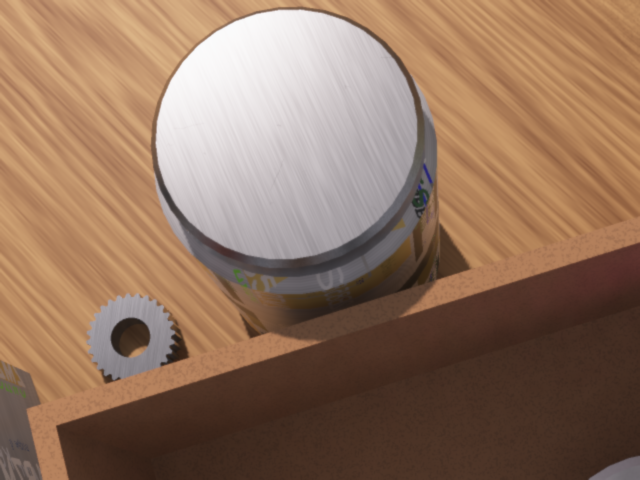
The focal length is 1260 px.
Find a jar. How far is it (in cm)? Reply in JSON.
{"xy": [298, 165], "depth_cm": 34.1}
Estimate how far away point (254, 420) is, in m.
0.451
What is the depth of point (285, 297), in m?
0.358
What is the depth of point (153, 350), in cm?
46.5
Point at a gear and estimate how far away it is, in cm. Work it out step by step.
Position in the image: (119, 322)
Edges: (91, 346), (175, 320)
Span in the image = sqrt((175 - 91)**2 + (346 - 320)**2) = 88 px
True span ~ 3.3 cm
Distance = focal length * true span / span in the image = 1260 * 3.3 / 88 = 47.2 cm
